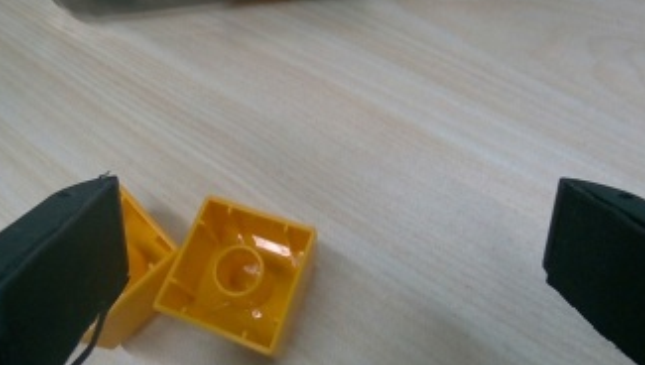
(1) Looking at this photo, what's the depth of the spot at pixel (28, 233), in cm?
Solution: Estimated at 6.2 cm.
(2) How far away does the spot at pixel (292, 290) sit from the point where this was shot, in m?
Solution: Somewhere near 0.105 m.
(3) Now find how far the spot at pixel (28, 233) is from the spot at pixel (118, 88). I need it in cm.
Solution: I'd say 11.6 cm.
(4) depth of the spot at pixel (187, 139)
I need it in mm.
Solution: 151 mm.
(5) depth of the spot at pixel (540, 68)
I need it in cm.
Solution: Its depth is about 16.1 cm.
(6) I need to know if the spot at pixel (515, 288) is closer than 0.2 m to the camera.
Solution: Yep
